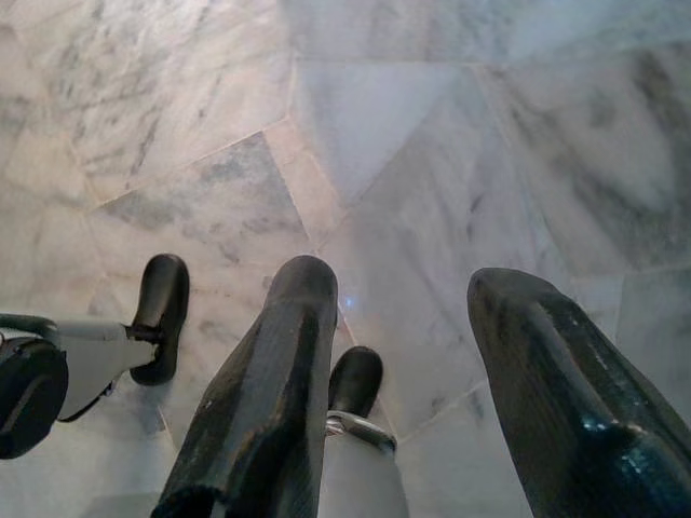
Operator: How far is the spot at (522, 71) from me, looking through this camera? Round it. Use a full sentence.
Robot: The z-distance from the camera to the spot at (522, 71) is 64 centimetres.
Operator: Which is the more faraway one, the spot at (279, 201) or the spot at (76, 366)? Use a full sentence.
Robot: Checking the spot at (279, 201) against the spot at (76, 366), the farther from the camera turns out to be the spot at (279, 201).
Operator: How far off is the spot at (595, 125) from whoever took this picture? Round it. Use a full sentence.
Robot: The spot at (595, 125) lies at roughly 63 centimetres from the camera.
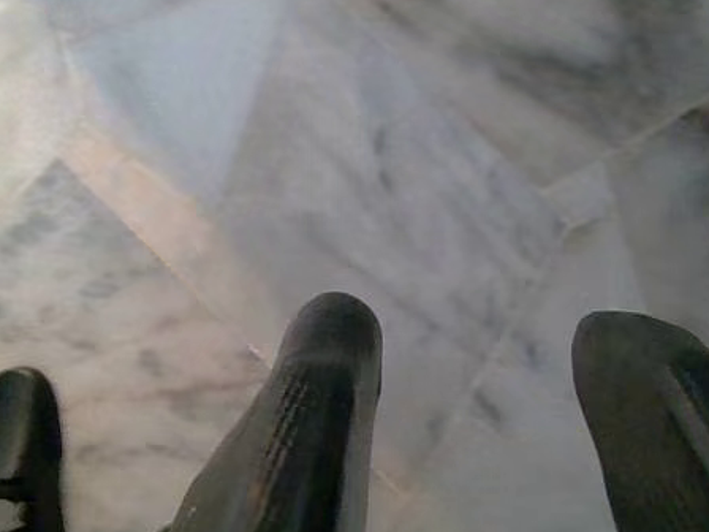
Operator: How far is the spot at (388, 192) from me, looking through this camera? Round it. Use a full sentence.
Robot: The z-distance from the camera to the spot at (388, 192) is 66 centimetres.
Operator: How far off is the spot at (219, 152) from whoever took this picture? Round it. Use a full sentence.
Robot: The spot at (219, 152) lies at roughly 68 centimetres from the camera.
